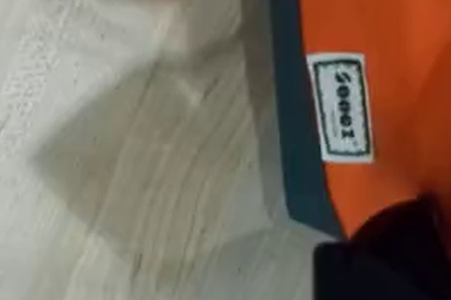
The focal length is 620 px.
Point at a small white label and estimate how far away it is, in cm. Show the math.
Position in the image: (338, 81)
Edge pixels: (335, 53), (346, 162)
Span in the image = √((346 − 335)² + (162 − 53)²) = 110 px
Physical span ≈ 3.6 cm
Depth = focal length × physical span / span in the image = 620 × 3.6 / 110 = 20.3 cm
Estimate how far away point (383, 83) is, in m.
0.20
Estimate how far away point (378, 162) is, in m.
0.20
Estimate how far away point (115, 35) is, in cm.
23.3
